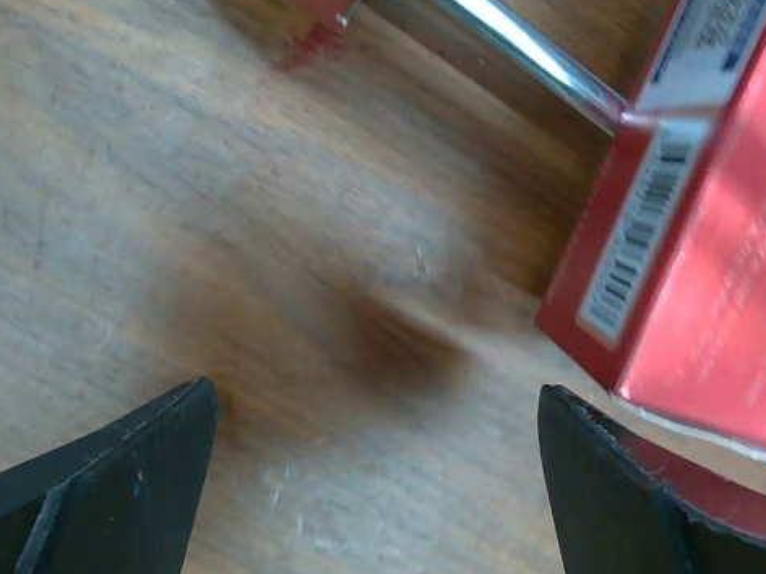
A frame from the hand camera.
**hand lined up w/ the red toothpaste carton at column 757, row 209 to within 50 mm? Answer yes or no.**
no

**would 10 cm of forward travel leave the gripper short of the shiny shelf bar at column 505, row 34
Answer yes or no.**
no

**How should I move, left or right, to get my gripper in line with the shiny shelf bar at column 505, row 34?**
right

